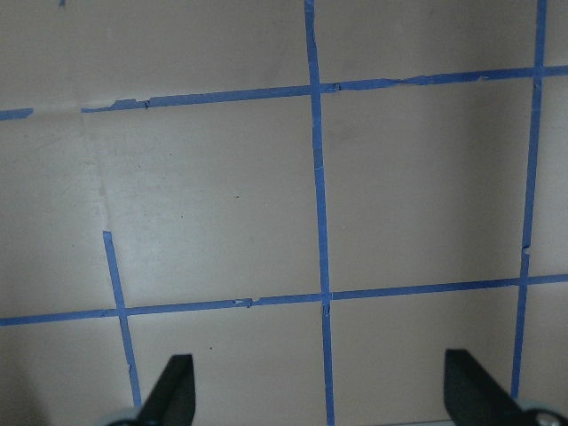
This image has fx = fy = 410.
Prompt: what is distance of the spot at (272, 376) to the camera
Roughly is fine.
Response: 52 centimeters

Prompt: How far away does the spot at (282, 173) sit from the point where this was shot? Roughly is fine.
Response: 46 centimeters

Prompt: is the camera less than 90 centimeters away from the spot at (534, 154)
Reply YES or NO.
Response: YES

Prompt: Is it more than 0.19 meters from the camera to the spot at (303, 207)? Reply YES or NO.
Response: YES

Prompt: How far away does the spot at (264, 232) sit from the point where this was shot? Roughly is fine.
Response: 48 centimeters

